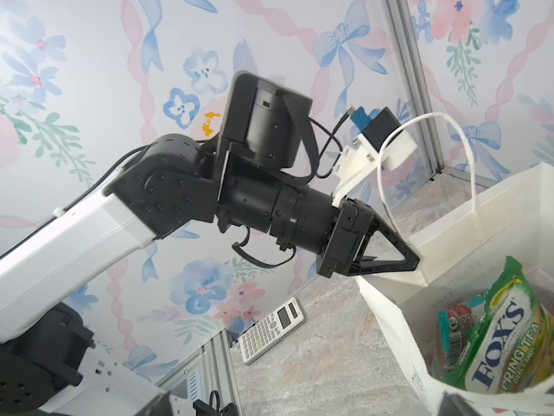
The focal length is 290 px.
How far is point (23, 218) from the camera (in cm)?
52.3
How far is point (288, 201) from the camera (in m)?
0.267
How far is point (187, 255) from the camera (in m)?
0.666
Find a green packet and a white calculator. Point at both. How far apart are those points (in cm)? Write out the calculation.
Green packet: at (514, 341), depth ≈ 26.1 cm
White calculator: at (279, 323), depth ≈ 68.6 cm
Gap in the image plane ≈ 27.1 cm
Depth gap = 68.6 - 26.1 = 42.5 cm
Straight-line distance = √(gap in the image plane² + depth gap²) = √(27.1² + 42.5²) = 50.4 cm
